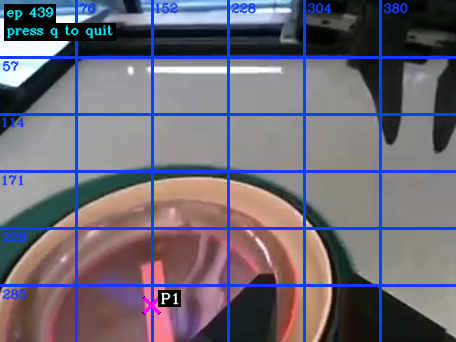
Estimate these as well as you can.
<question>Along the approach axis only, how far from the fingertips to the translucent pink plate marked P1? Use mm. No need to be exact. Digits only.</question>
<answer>135</answer>
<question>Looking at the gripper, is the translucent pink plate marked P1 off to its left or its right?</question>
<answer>left</answer>
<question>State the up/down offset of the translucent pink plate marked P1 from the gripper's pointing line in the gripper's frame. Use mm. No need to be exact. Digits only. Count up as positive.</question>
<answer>-87</answer>
